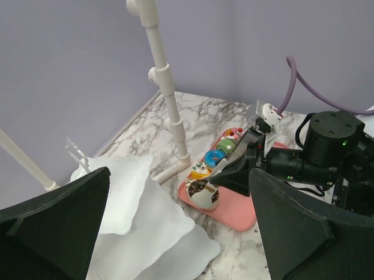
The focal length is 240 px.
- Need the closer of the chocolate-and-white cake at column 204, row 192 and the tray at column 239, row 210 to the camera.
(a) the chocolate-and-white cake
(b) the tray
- (a)
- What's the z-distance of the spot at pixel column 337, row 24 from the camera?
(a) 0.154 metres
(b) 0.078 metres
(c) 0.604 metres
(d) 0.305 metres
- (c)
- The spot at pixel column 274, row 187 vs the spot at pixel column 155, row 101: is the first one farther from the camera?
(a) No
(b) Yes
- (a)
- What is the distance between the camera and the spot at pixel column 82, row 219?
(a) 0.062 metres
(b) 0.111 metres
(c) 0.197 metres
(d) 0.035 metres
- (b)
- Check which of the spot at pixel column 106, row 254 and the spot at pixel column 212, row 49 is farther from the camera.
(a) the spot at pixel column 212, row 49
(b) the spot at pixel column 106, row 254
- (a)
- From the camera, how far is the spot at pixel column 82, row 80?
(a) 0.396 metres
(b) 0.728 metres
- (b)
